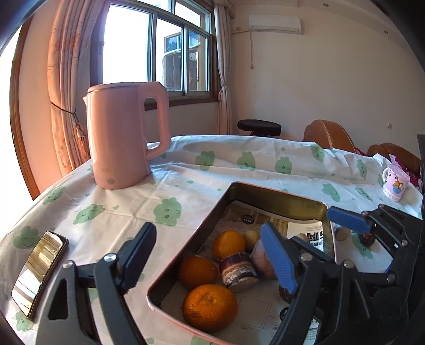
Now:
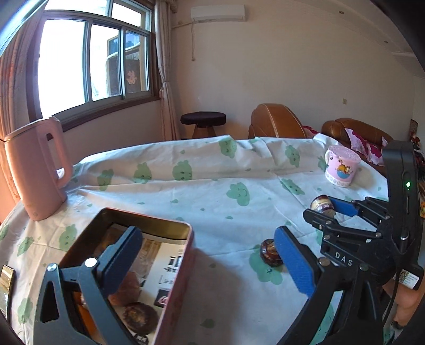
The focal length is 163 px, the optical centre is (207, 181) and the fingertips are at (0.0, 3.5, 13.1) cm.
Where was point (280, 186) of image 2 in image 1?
[356, 191]
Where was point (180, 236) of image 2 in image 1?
[304, 217]
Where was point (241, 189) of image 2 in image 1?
[331, 188]
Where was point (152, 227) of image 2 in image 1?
[277, 207]
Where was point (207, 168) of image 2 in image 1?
[303, 167]
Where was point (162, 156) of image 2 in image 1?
[265, 149]
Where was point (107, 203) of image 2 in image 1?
[216, 182]
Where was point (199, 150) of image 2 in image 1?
[296, 150]
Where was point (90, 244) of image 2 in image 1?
[216, 217]
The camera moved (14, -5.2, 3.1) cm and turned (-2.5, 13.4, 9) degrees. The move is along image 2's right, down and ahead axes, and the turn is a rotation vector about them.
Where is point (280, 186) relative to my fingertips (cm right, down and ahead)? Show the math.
In image 1: (356, 191)
Lens distortion: too large to triangulate
Depth: about 32.6 cm
Right of the camera: about 15.5 cm
Down from the camera: about 1.0 cm
Offset = (right, down, depth) - fingertips = (15.5, 1.0, 32.6) - (0.0, 3.5, 13.1) = (15.5, -2.5, 19.5) cm
Between the fingers? no
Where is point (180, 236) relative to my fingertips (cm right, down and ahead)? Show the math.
In image 1: (304, 217)
Lens distortion: too large to triangulate
Depth: about 21.1 cm
Right of the camera: about -3.8 cm
Down from the camera: about 7.6 cm
Offset = (right, down, depth) - fingertips = (-3.8, 7.6, 21.1) - (0.0, 3.5, 13.1) = (-3.8, 4.1, 8.0) cm
Between the fingers? no
